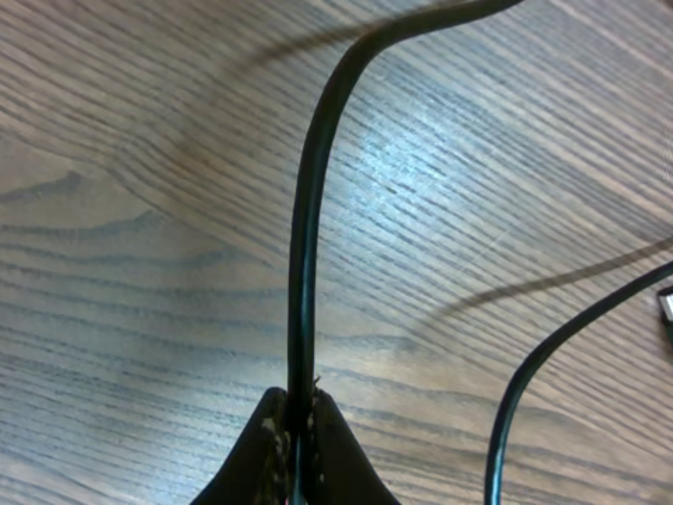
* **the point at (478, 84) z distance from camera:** 171 millimetres
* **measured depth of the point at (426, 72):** 167 millimetres
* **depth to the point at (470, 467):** 211 millimetres
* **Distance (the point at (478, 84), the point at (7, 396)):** 220 millimetres
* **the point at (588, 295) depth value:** 198 millimetres
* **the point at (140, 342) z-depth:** 176 millimetres
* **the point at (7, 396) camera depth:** 174 millimetres
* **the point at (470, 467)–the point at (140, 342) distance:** 156 millimetres
